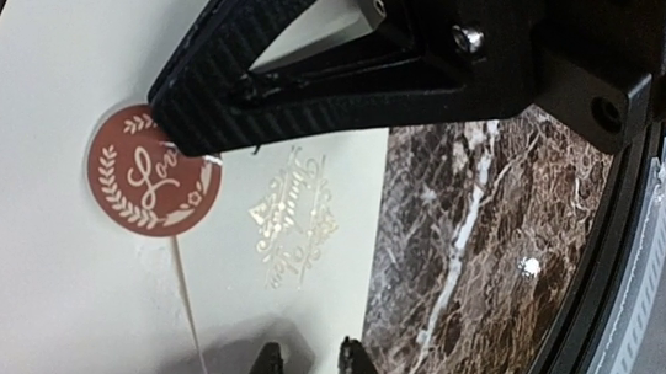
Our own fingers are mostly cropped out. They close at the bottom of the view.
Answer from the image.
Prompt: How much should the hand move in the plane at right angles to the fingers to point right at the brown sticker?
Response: Left by 3 cm and up by 4 cm

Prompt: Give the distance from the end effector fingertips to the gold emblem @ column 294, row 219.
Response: 4 cm

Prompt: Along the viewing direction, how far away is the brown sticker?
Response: 9 cm

